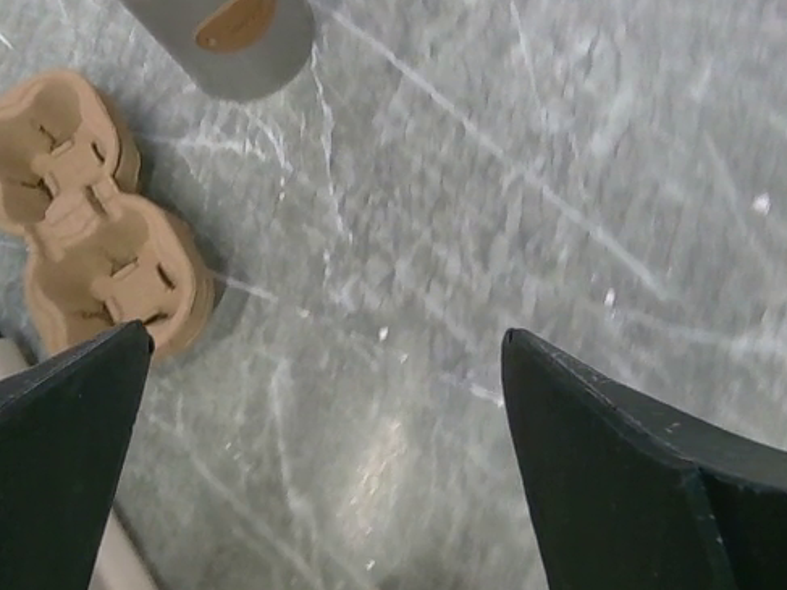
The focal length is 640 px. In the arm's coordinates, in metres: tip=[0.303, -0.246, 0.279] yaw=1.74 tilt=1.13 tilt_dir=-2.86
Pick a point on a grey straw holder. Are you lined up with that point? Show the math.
Grey straw holder: at (225, 4)
Where the gripper would land if lowered vertically: (434, 390)
Gap right in the image ≈ -0.105 m
Gap up in the image ≈ 0.214 m
Image right, in the arm's axes = (cos(yaw), sin(yaw)) = (cos(1.74), sin(1.74)) = (-0.168, 0.986)
Image up, in the arm's axes = (-sin(yaw), cos(yaw)) = (-0.986, -0.168)
Move = gap right × image right + gap up × image up = -0.105 × (-0.168, 0.986) + 0.214 × (-0.986, -0.168) = (-0.193, -0.139) m
New position = tip + move = (0.303, -0.246) + (-0.193, -0.139) = (0.110, -0.385) m
Length of the move = √((-0.193)² + (-0.139)²) = 0.238 m
Lined up (within 0.02 m)? 0.238 ≥ 0.02, so no
